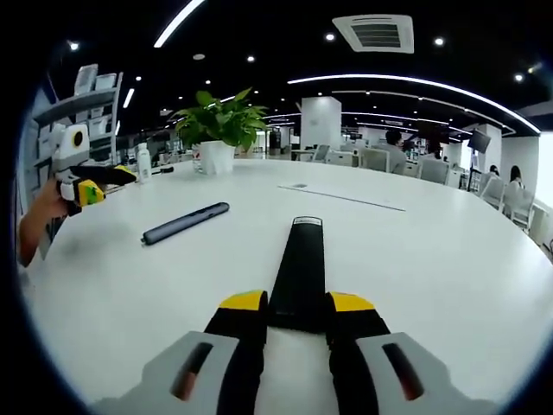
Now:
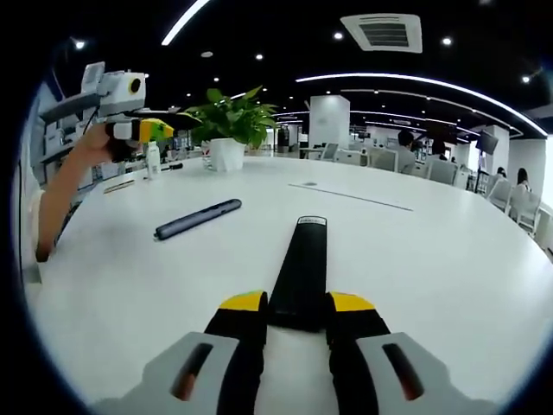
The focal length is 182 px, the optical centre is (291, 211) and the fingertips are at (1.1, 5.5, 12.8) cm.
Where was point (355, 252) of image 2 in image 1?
[348, 254]
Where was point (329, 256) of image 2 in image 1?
[326, 256]
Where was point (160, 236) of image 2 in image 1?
[147, 241]
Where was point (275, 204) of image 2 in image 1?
[265, 207]
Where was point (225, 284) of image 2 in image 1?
[218, 284]
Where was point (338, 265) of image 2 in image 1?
[333, 266]
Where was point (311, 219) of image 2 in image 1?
[306, 219]
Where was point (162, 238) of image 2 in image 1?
[149, 243]
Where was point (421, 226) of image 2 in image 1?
[414, 226]
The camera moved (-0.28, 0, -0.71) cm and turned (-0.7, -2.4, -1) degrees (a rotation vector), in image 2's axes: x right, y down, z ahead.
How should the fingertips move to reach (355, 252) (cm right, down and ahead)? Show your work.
In image 1: (348, 254)
Lens distortion: small
Corrected for the turn = (348, 254) rotated by (0.7, 2.4, 1) degrees = (356, 253)
Disparity in x = 356 − 355 = 1 px, too small to triangulate
Depth by eye ≈ 18.0 cm
Right of the camera ≈ 6.7 cm
Down from the camera ≈ 4.3 cm
Offset = (right, down, depth) − fingertips = (6.7, 4.3, 18.0) − (1.1, 5.5, 12.8) = (5.6, -1.2, 5.2) cm
Is that point where the fingertips would close? no
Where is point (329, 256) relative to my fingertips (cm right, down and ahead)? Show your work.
In image 1: (326, 256)
Lens distortion: small
Corrected for the turn = (326, 256) rotated by (0.7, 2.4, 1) degrees = (333, 255)
Disparity in x = 333 − 329 = 4 px, too small to triangulate
Depth by eye ≈ 17.6 cm
Right of the camera ≈ 3.8 cm
Down from the camera ≈ 4.5 cm
Offset = (right, down, depth) − fingertips = (3.8, 4.5, 17.6) − (1.1, 5.5, 12.8) = (2.7, -1.0, 4.8) cm
Is that point where the fingertips would close? no
